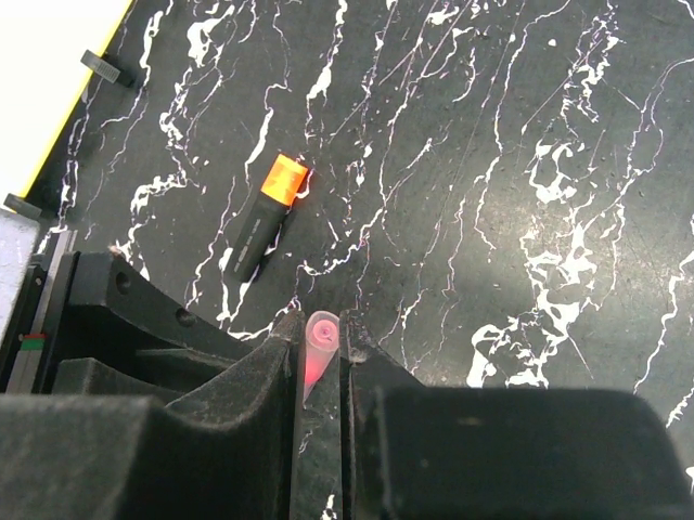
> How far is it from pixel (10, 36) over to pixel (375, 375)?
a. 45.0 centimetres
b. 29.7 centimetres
a
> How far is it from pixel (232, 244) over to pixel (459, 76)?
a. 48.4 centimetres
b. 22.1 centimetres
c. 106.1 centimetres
b
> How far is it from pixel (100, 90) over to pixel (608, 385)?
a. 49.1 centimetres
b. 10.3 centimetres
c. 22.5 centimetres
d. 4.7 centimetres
a
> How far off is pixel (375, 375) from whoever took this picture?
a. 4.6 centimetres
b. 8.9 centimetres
b
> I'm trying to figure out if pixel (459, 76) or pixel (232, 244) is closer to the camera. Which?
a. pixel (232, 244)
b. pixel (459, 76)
b
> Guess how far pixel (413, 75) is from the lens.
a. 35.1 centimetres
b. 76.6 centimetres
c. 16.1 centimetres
a
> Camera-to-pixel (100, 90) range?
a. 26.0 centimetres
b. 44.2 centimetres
b
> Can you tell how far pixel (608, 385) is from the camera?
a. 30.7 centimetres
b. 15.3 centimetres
a
